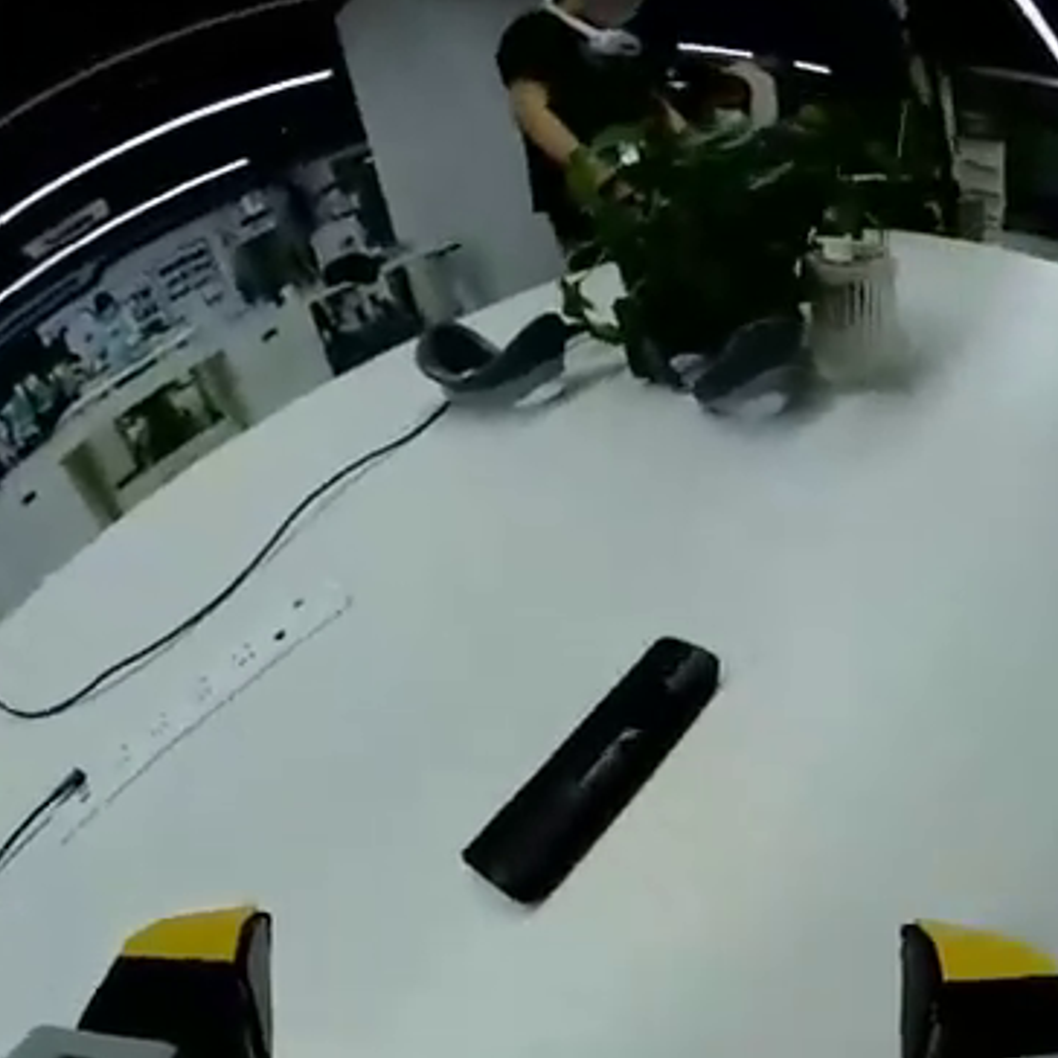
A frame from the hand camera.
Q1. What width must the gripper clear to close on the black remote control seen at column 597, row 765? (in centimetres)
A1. 4.2

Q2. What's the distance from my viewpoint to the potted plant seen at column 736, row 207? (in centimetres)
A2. 45.1

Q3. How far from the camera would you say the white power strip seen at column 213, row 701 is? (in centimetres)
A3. 36.5

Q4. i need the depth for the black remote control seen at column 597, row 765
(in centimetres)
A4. 26.6

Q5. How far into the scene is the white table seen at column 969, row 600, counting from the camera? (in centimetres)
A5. 30.4

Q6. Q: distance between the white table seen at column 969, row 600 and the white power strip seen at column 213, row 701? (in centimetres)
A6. 48.7

